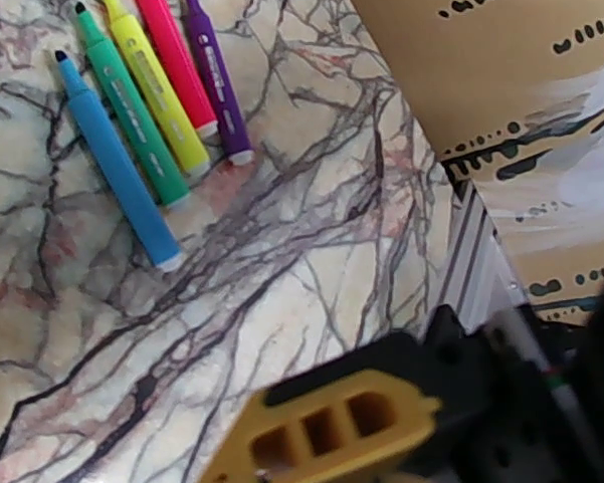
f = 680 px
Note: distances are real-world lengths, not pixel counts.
1. How far does the spot at pixel (185,180) sit from the spot at pixel (101,441)? Write numbers in words.
Fourteen centimetres.
2. Range to the spot at pixel (185,180)? Write numbers in words.
Thirty-five centimetres.
3. Where along the depth axis is the spot at pixel (275,167), counting from the camera? Write numbers in words.
Forty-five centimetres.
